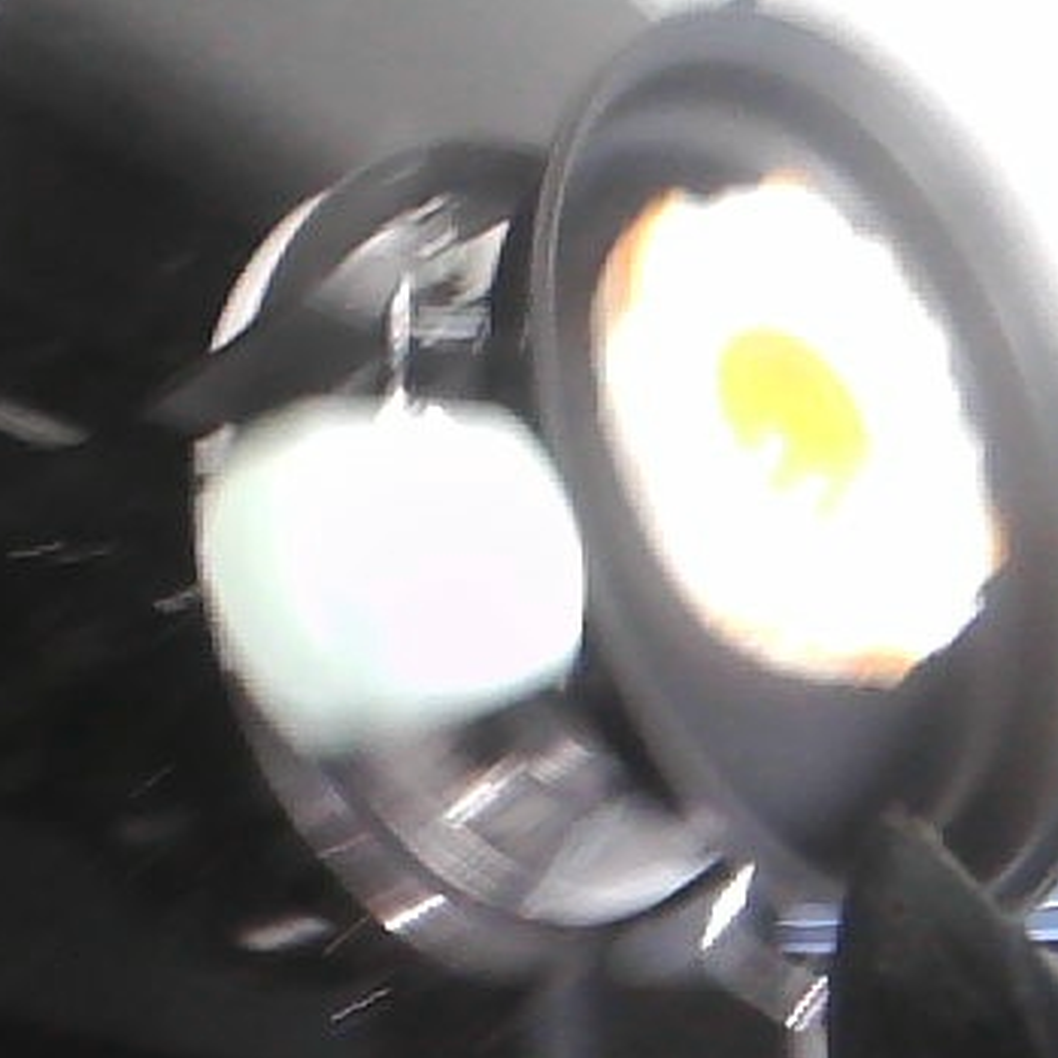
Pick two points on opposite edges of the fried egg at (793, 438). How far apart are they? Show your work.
Actual span ~ 9.7 cm
Opposite edges: (711, 198), (878, 685)
Apparent span = sqrt((878 - 711)**2 + (685 - 198)**2) = 515 px
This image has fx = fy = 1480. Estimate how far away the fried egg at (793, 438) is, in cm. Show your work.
Distance from the camera = focal length * actual span / apparent span = 1480 * 9.7 / 515 = 27.9 cm
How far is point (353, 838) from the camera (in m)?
0.272
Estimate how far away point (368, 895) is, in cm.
26.9
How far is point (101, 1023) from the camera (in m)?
0.240
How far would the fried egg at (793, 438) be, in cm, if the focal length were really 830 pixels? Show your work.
Distance from the camera = focal length * actual span / apparent span = 830 * 9.7 / 515 = 15.6 cm
